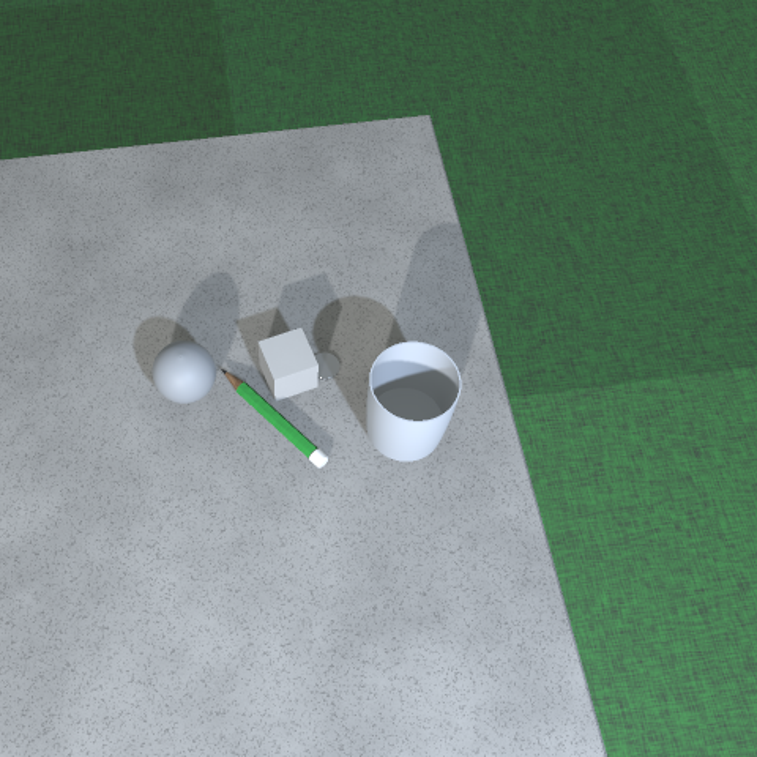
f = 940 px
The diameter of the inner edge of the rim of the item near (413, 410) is 2 inches.
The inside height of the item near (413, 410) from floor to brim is 2 inches.
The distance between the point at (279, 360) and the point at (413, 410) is 4 inches.
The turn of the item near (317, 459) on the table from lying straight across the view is 43°.
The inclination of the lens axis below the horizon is 61°.
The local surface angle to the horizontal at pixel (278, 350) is 0°.
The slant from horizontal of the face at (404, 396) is 2°.
